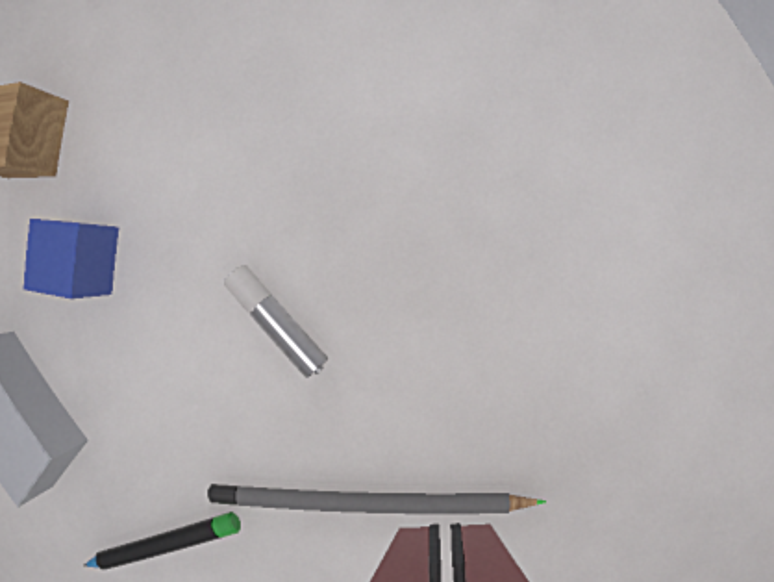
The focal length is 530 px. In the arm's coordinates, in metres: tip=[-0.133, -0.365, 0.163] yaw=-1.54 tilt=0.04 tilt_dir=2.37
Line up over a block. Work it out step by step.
Block: pixel (71, 258)
Where the gripper would land: (447, 436)
Error right in the picture ~ -0.128 m
Error up in the picture ~ 0.070 m
Picture right, in the arm's axes = (cos(yaw), sin(yaw)) = (cos(-1.54), sin(-1.54)) = (0.031, -1.000)
Picture up, in the arm's axes = (-sin(yaw), cos(yaw)) = (1.000, 0.031)
Move = error right * picture right + error up * picture up = -0.128 * (0.031, -1.000) + 0.070 * (1.000, 0.031) = (0.066, 0.130) m
Target = tip + move = (-0.133, -0.365) + (0.066, 0.130) = (-0.067, -0.235) m
Length of the move = sqrt(0.066**2 + 0.130**2) = 0.146 m
Lined up already (within 0.02 m)? 0.146 >= 0.02, so no
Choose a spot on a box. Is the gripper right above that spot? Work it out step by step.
Box: pixel (13, 416)
Where the gripper would land: (447, 436)
Error right in the picture ~ -0.170 m
Error up in the picture ~ 0.013 m
Picture right, in the arm's axes = (cos(yaw), sin(yaw)) = (cos(-1.54), sin(-1.54)) = (0.031, -1.000)
Picture up, in the arm's axes = (-sin(yaw), cos(yaw)) = (1.000, 0.031)
Move = error right * picture right + error up * picture up = -0.170 * (0.031, -1.000) + 0.013 * (1.000, 0.031) = (0.008, 0.170) m
Target = tip + move = (-0.133, -0.365) + (0.008, 0.170) = (-0.125, -0.195) m
Length of the move = sqrt(0.008**2 + 0.170**2) = 0.170 m
Lined up (within 0.02 m)? 0.170 >= 0.02, so no
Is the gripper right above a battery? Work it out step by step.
Battery: pixel (274, 321)
Where the gripper would land: (447, 436)
Error right in the picture ~ -0.056 m
Error up in the picture ~ 0.044 m
Picture right, in the arm's axes = (cos(yaw), sin(yaw)) = (cos(-1.54), sin(-1.54)) = (0.031, -1.000)
Picture up, in the arm's axes = (-sin(yaw), cos(yaw)) = (1.000, 0.031)
Move = error right * picture right + error up * picture up = -0.056 * (0.031, -1.000) + 0.044 * (1.000, 0.031) = (0.042, 0.057) m
Target = tip + move = (-0.133, -0.365) + (0.042, 0.057) = (-0.091, -0.308) m
Length of the move = sqrt(0.042**2 + 0.057**2) = 0.071 m
Lined up (within 0.02 m)? 0.071 >= 0.02, so no
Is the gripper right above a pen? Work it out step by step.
Pen: pixel (369, 501)
Where the gripper would land: (447, 436)
Error right in the picture ~ -0.029 m
Error up in the picture ~ -0.021 m
Picture right, in the arm's axes = (cos(yaw), sin(yaw)) = (cos(-1.54), sin(-1.54)) = (0.031, -1.000)
Picture up, in the arm's axes = (-sin(yaw), cos(yaw)) = (1.000, 0.031)
Move = error right * picture right + error up * picture up = -0.029 * (0.031, -1.000) + (-0.021) * (1.000, 0.031) = (-0.022, 0.028) m
Target = tip + move = (-0.133, -0.365) + (-0.022, 0.028) = (-0.155, -0.337) m
Length of the move = sqrt((-0.022)**2 + 0.028**2) = 0.036 m
Lined up (within 0.02 m)? 0.036 >= 0.02, so no
